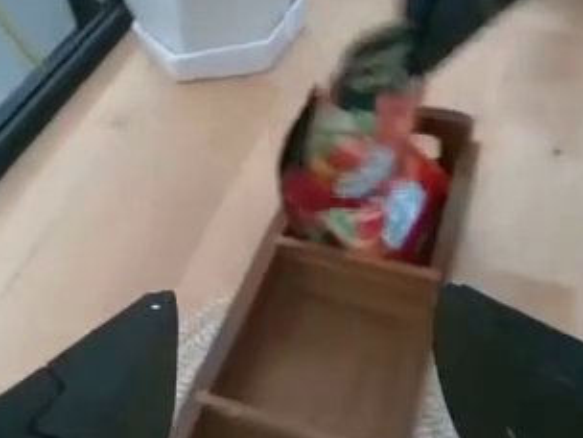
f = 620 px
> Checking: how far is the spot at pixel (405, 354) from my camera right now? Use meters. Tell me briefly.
Looks like 0.277 m.
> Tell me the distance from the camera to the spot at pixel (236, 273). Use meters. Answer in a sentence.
It's about 0.328 m away.
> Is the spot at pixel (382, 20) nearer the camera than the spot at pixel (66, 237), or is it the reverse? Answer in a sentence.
That's the spot at pixel (66, 237).
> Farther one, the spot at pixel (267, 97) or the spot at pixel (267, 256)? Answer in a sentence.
The more distant is the spot at pixel (267, 97).
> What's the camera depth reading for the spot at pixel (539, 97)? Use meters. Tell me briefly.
Roughly 0.392 m from the viewpoint.
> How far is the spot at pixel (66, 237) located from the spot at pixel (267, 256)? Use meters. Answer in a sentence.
They're about 0.151 m apart.
